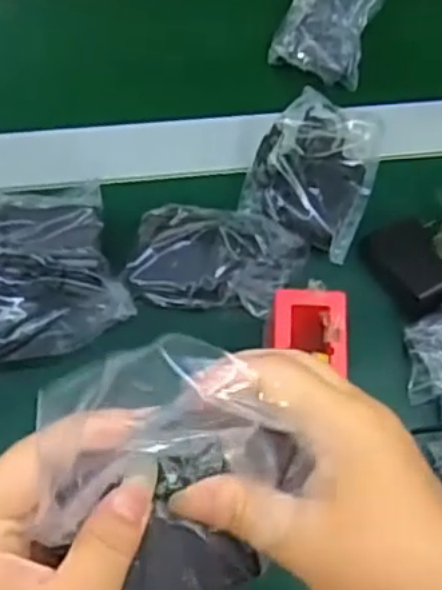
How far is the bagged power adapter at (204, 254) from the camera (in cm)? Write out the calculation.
Edges: (134, 245), (304, 264)
True span ≈ 12.8 cm
Apparent span = √((304 − 134)² + (264 − 245)²) = 171 px
Focal length ≈ 800 px
Distance from the camera = focal length × true span / apparent span = 800 × 12.8 / 171 = 59.9 cm
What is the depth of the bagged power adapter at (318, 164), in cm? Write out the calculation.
Edges: (373, 116), (311, 245)
True span ≈ 11.3 cm
Apparent span = √((373 − 311)² + (245 − 116)²) = 143 px
Distance from the camera = focal length × true span / apparent span = 800 × 11.3 / 143 = 63.2 cm
